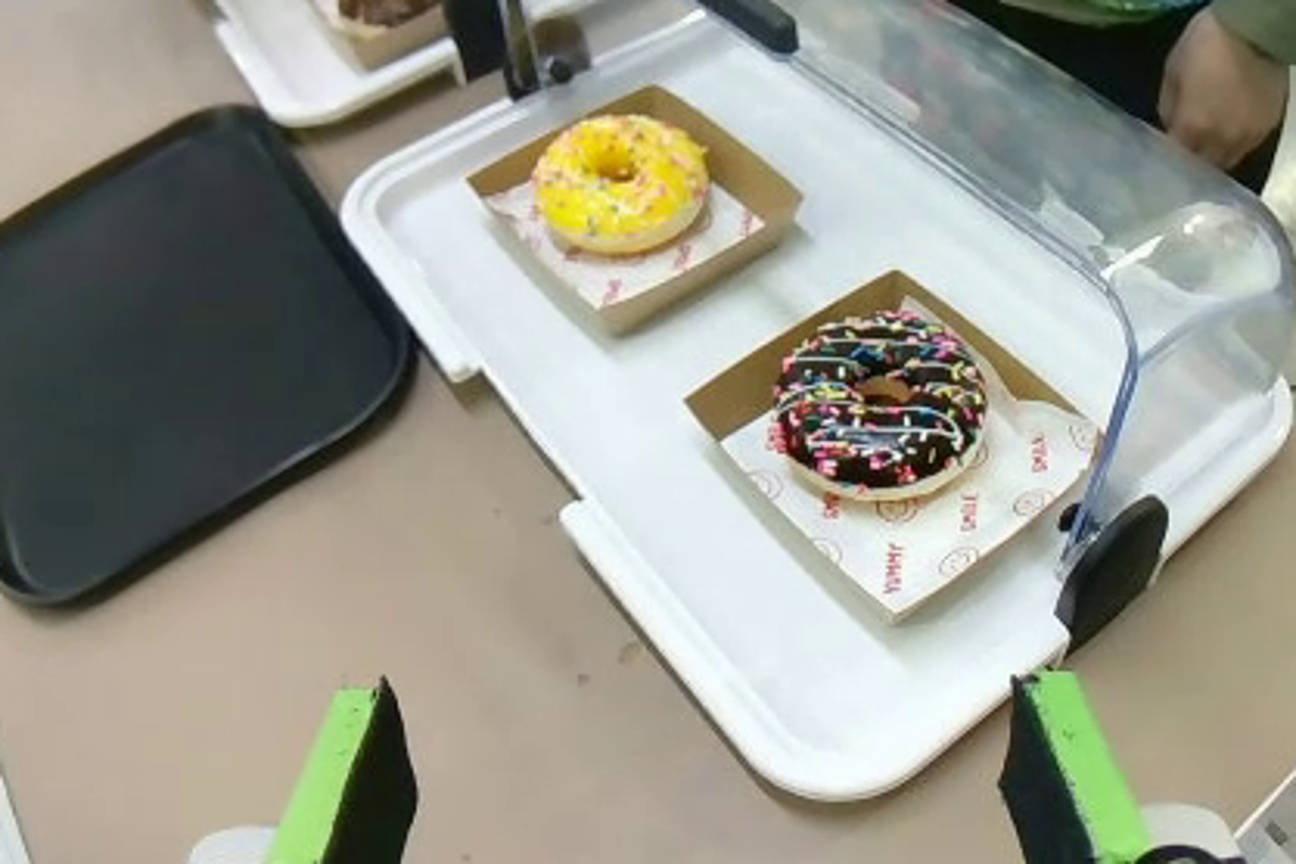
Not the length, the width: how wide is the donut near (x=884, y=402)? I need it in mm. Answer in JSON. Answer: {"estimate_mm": 89}
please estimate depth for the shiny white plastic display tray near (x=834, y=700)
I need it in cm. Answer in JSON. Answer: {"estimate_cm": 42.3}
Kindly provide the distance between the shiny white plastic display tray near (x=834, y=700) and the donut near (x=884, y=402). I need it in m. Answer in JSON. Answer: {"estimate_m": 0.128}
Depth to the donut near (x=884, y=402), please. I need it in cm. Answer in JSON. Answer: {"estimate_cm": 47.8}
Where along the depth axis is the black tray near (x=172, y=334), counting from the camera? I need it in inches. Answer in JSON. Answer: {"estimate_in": 22.5}
